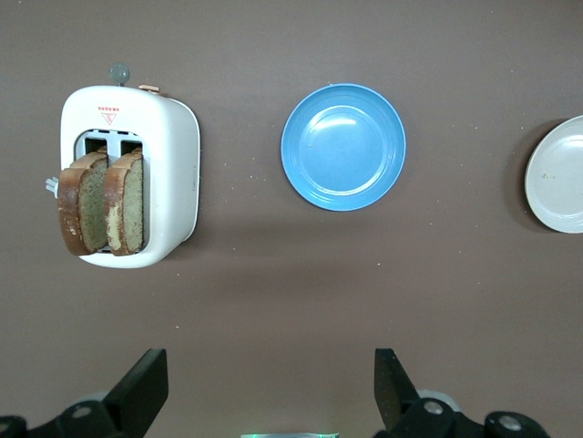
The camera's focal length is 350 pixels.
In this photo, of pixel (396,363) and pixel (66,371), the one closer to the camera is pixel (396,363).
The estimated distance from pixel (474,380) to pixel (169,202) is 65.7 centimeters.
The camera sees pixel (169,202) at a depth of 44.0 centimeters.
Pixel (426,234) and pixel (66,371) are 70.4 centimeters apart.
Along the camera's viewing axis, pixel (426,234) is 61.9 centimeters out.
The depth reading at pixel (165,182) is 42.9 centimeters.
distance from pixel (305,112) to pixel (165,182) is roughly 24.6 centimeters
